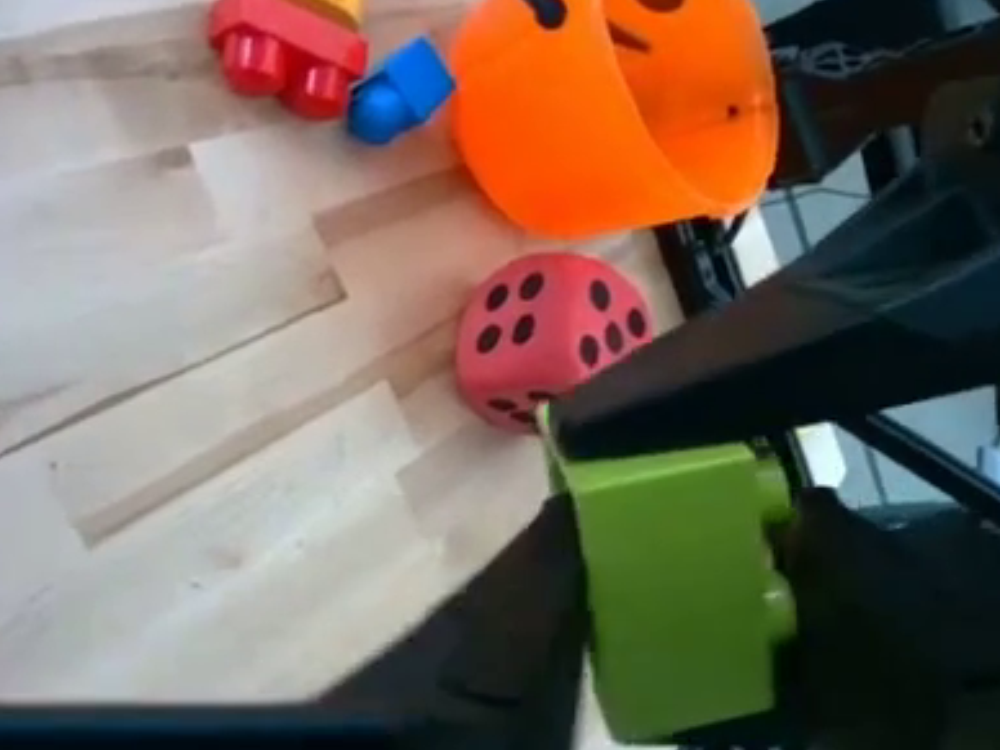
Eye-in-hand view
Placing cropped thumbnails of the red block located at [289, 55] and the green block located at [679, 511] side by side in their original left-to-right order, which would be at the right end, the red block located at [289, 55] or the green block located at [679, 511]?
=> the green block
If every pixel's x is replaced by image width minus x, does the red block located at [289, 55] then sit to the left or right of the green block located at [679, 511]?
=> right
